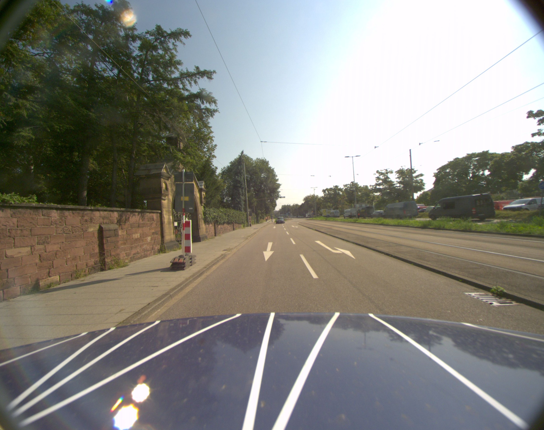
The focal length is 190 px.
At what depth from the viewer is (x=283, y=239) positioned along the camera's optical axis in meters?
14.3

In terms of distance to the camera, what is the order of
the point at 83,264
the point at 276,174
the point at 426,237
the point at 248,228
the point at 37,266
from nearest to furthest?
the point at 37,266 < the point at 83,264 < the point at 426,237 < the point at 248,228 < the point at 276,174

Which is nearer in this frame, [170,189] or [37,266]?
[37,266]

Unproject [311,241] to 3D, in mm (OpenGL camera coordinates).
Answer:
(2555, -1635, -12689)

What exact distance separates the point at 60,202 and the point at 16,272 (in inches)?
1528

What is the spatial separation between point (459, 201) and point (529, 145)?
6.75 meters

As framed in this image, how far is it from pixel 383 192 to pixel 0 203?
41271 millimetres

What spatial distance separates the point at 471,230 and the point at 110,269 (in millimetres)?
17126

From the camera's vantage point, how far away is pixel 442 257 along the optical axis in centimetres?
683

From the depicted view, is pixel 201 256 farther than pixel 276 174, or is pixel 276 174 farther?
pixel 276 174

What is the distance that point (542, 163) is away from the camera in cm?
1481

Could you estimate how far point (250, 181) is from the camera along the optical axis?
46656 millimetres

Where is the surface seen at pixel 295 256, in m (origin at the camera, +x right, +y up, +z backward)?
(0.98, -1.71, -8.39)

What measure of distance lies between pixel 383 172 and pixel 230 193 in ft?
105

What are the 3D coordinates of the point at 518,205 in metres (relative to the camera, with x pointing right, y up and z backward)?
(29.02, 1.34, -22.61)

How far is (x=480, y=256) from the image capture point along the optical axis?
21.7ft

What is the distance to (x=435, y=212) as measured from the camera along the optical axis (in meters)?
22.6

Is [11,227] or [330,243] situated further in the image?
[330,243]

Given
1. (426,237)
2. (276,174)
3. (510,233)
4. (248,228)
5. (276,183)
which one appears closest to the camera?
(510,233)

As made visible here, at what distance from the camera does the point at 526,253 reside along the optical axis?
21.4ft

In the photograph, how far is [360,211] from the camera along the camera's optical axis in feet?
141

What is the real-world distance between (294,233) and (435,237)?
436 inches

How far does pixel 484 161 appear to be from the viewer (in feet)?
142
